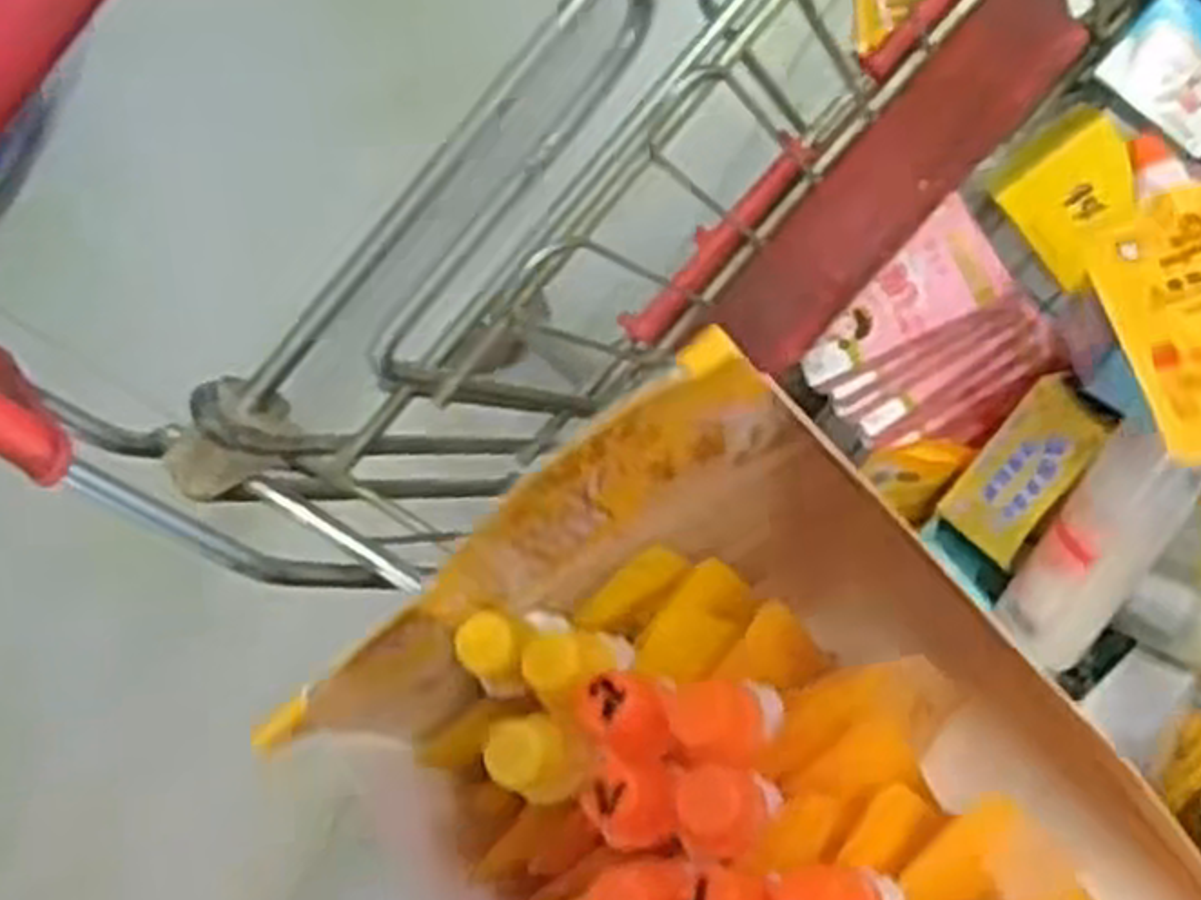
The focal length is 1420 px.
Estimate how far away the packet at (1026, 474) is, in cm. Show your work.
Opposite edges: (1085, 398), (968, 543)
Real size: about 8.8 cm
Apparent size = sqrt((1085 - 968)^2 + (543 - 398)^2) = 186 px
Distance = focal length * real size / apparent size = 1420 * 8.8 / 186 = 67.2 cm
